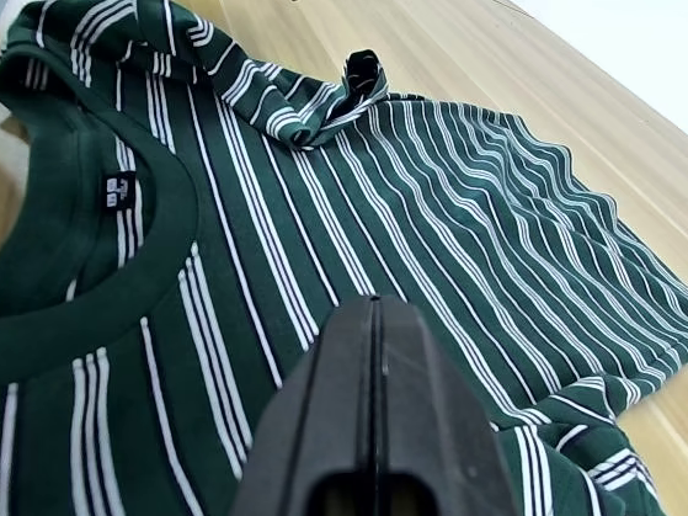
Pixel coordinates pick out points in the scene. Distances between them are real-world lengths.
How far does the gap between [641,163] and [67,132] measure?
609 millimetres

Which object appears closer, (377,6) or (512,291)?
(512,291)

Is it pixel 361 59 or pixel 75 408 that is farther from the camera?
pixel 361 59

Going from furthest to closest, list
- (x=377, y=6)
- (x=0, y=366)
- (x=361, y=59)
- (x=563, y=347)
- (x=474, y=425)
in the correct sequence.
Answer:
(x=377, y=6) → (x=361, y=59) → (x=563, y=347) → (x=0, y=366) → (x=474, y=425)

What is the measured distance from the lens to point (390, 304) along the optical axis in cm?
8.3

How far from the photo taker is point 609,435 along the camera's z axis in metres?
0.16

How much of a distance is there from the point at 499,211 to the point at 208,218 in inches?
8.29

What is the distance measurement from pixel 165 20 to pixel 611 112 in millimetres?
639

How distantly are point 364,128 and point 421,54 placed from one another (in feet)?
0.74

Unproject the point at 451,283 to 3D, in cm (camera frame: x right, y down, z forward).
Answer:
(6.3, 1.5, 22.0)

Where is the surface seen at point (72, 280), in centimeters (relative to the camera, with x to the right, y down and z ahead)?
(-10.3, 0.8, 14.1)

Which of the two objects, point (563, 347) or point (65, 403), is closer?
point (65, 403)

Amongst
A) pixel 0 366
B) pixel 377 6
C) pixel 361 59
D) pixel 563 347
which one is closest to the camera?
pixel 0 366

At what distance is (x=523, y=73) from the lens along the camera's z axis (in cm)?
56.4

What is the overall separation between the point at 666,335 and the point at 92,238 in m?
0.34

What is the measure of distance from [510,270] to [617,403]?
0.09 m

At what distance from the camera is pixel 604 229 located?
329 millimetres

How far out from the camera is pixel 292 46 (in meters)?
0.35

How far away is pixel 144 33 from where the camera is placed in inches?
8.78

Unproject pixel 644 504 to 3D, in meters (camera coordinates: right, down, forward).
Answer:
(0.122, 0.100, 0.146)

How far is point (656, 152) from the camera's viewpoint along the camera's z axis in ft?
1.79

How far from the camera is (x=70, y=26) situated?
205mm

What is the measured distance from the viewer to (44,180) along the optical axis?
0.512ft
